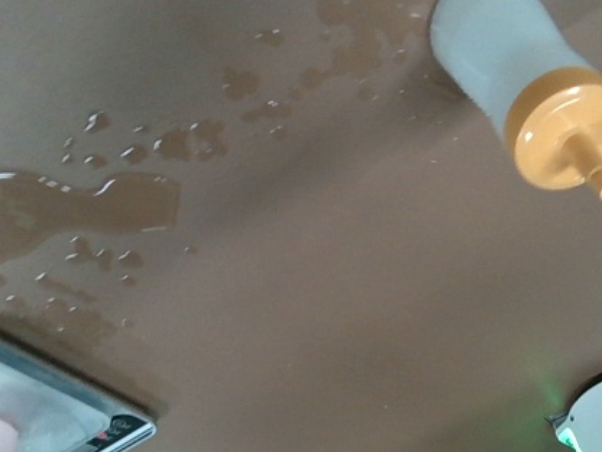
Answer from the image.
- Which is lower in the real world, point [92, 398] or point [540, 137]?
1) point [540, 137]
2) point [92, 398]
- 2
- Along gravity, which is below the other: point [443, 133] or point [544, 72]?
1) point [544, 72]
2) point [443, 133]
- 2
